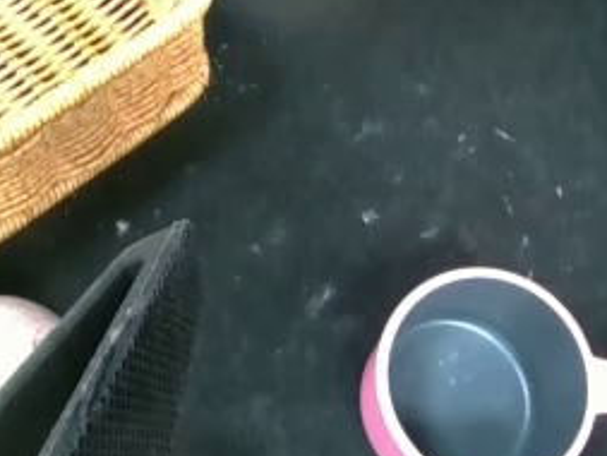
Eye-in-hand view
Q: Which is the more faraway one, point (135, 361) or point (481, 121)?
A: Point (481, 121)
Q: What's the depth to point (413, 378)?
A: ~33.3 cm
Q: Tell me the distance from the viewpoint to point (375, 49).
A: ~39.8 cm
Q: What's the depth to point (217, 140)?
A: ~36.8 cm
